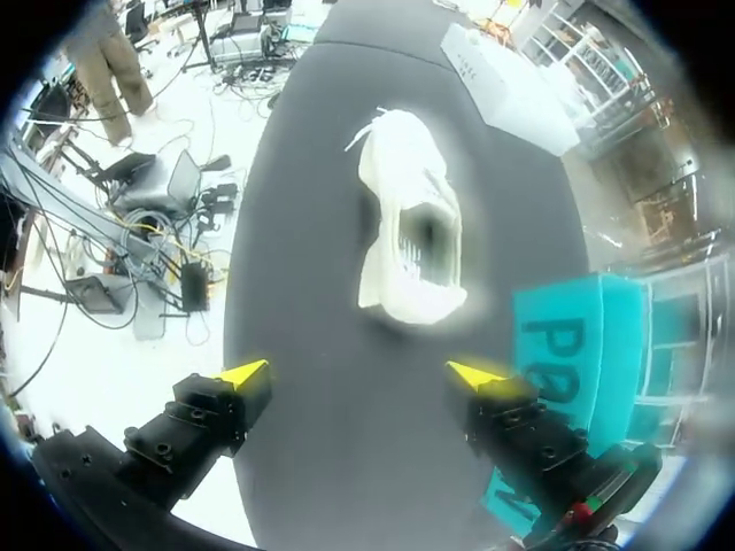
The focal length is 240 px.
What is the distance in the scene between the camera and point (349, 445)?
245 mm

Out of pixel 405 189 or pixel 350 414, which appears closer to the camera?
pixel 405 189

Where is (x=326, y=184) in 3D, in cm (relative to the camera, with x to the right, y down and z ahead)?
(-4.3, -12.2, 29.6)

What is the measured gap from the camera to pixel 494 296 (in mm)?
312

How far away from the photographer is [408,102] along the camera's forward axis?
350 millimetres

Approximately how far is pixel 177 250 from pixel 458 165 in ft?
3.407

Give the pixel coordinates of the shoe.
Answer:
(412, 230)

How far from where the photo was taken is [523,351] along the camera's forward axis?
0.281 meters

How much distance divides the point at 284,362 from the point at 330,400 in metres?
0.068

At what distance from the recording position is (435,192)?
203 mm

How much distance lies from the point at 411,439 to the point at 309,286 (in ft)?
0.767

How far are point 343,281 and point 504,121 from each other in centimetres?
47.7

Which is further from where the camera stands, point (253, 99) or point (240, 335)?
point (253, 99)

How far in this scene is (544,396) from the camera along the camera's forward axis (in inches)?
8.67

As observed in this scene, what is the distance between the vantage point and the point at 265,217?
0.275 meters

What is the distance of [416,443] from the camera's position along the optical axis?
258 millimetres

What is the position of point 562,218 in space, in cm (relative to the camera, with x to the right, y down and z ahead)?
(44.3, -13.2, 38.1)

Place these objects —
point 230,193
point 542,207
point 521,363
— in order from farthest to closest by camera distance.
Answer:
1. point 230,193
2. point 542,207
3. point 521,363
